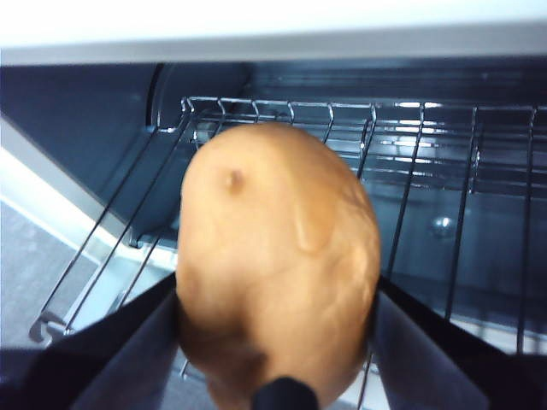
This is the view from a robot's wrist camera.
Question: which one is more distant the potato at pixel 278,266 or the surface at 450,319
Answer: The surface at 450,319

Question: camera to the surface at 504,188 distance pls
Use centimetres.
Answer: ~20.8 cm

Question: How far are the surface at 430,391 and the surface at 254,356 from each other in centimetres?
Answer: ~4.1 cm

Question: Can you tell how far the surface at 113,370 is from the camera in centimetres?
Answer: ~7.9 cm

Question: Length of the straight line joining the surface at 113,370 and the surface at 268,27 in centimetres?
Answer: ~7.4 cm

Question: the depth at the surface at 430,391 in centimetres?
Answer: ~8.7 cm

